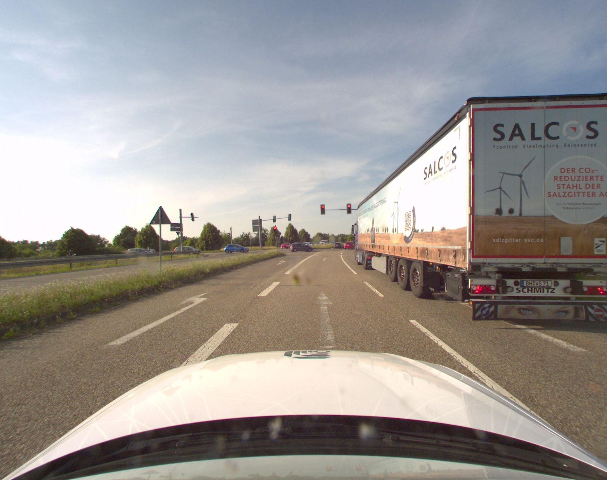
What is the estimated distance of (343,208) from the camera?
3961 centimetres

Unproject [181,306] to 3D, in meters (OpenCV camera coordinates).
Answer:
(-3.02, 1.63, 6.97)

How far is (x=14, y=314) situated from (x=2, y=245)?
283ft

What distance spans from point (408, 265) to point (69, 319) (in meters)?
8.62

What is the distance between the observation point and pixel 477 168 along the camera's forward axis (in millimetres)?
5015

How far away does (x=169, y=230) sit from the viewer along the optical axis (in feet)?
141

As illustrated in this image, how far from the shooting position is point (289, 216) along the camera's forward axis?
2372 inches

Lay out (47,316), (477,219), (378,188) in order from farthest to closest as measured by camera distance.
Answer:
(378,188)
(47,316)
(477,219)

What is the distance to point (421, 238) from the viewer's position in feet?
23.6

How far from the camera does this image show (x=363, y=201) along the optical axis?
16.3 meters

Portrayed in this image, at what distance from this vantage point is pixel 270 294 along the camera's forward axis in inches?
337

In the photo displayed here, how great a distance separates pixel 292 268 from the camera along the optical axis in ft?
56.4

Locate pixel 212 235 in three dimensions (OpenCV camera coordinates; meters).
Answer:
(-23.26, -1.18, 72.09)

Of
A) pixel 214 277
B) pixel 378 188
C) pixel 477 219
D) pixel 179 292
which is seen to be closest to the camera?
pixel 477 219

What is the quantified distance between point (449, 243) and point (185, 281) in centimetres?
952

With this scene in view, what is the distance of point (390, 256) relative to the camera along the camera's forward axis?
34.2 ft

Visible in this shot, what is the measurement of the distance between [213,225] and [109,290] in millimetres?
70045

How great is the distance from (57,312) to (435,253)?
8.21m

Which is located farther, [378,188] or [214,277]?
[214,277]

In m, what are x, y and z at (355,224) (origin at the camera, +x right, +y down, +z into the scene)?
(3.87, -1.15, 20.91)

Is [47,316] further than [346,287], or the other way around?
[346,287]

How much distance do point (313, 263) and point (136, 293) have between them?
1399cm

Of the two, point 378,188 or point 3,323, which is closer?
point 3,323
